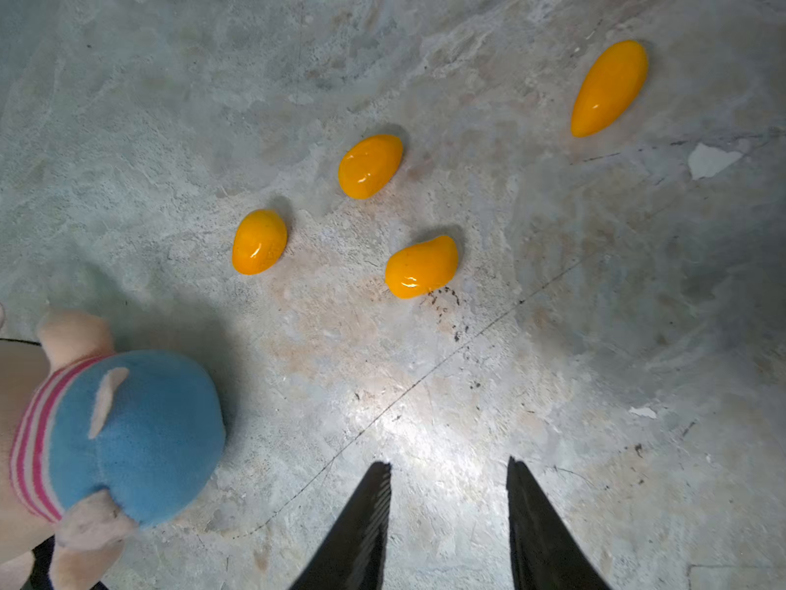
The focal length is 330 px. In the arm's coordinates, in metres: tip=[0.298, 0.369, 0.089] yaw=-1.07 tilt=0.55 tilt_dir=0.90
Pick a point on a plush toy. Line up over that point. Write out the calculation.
Plush toy: pixel (114, 434)
Where the gripper would land: (477, 400)
Error right in the picture: about -0.159 m
Error up in the picture: about -0.010 m
Picture right, in the arm's axes = (cos(yaw), sin(yaw)) = (cos(-1.07), sin(-1.07)) = (0.480, -0.877)
Picture up, in the arm's axes = (-sin(yaw), cos(yaw)) = (0.877, 0.480)
Move = error right * picture right + error up * picture up = -0.159 * (0.480, -0.877) + (-0.010) * (0.877, 0.480) = (-0.085, 0.135) m
Target = tip + move = (0.298, 0.369) + (-0.085, 0.135) = (0.213, 0.504) m
Length of the move = sqrt((-0.085)^2 + 0.135^2) = 0.160 m
Lined up to begin with (within 0.02 m)? 0.160 >= 0.02, so no
